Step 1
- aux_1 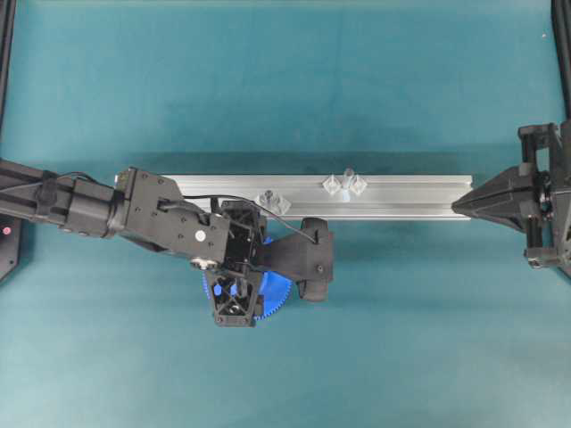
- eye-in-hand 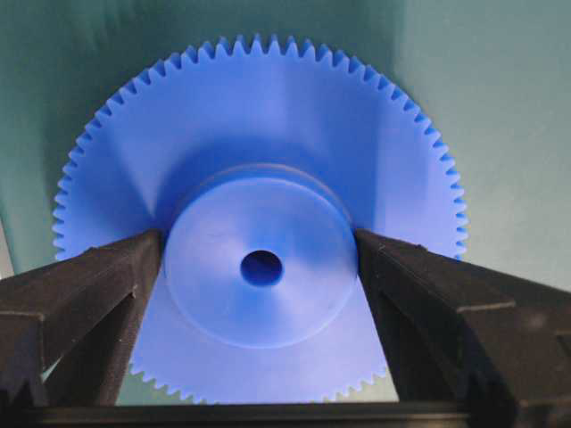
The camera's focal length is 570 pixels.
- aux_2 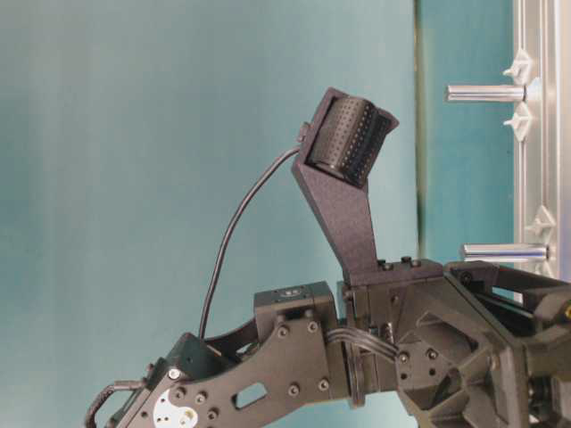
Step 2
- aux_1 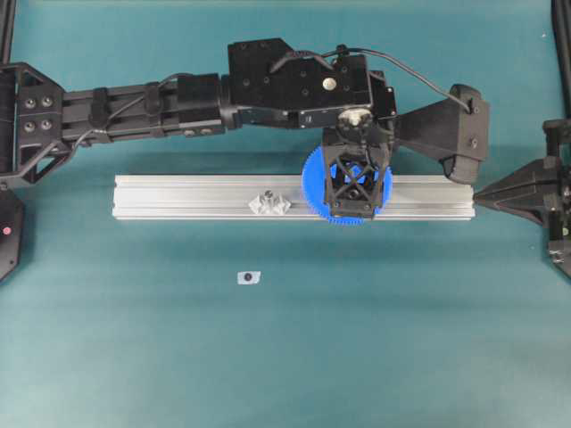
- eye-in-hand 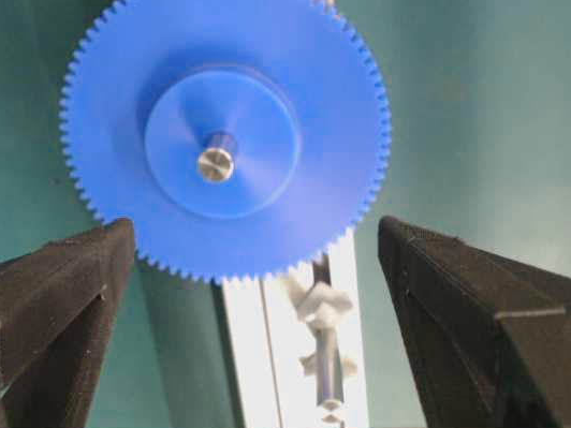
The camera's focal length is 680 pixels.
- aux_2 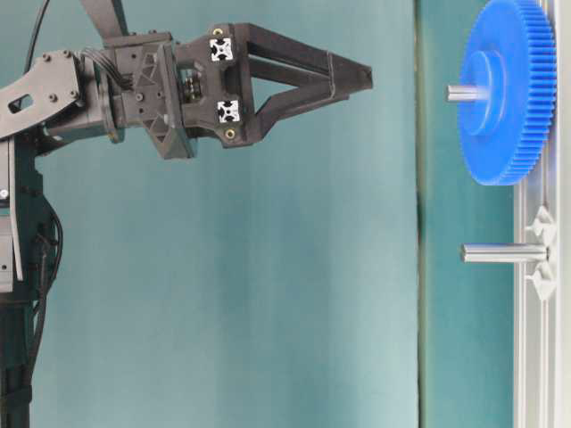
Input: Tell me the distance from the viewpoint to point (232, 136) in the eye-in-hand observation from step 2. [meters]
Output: 0.239 m
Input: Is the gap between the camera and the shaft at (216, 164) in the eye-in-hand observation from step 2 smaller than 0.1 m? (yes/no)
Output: no
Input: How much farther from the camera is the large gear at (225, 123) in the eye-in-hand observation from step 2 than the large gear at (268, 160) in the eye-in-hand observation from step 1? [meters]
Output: 0.076 m
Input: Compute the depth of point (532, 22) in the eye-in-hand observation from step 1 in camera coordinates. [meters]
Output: 0.159 m
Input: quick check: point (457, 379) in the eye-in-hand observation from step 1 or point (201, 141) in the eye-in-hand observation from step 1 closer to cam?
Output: point (457, 379) in the eye-in-hand observation from step 1
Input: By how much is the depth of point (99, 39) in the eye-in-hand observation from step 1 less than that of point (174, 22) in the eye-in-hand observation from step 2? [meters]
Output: 0.076 m
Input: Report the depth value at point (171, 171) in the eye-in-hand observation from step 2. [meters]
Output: 0.244 m
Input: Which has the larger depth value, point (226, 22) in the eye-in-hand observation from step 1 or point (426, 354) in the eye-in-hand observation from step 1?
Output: point (226, 22) in the eye-in-hand observation from step 1
